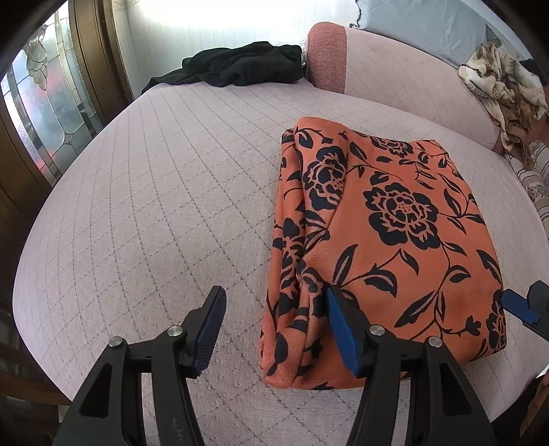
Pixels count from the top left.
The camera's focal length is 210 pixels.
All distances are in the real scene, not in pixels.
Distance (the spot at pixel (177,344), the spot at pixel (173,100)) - 53.5cm
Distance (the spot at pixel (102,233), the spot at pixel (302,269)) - 22.9cm
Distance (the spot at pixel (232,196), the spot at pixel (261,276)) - 9.6cm
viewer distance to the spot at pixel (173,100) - 39.3cm
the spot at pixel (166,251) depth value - 17.8cm
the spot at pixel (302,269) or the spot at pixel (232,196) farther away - The spot at pixel (232,196)
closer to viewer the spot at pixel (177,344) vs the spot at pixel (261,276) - The spot at pixel (177,344)
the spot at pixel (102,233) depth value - 18.8cm
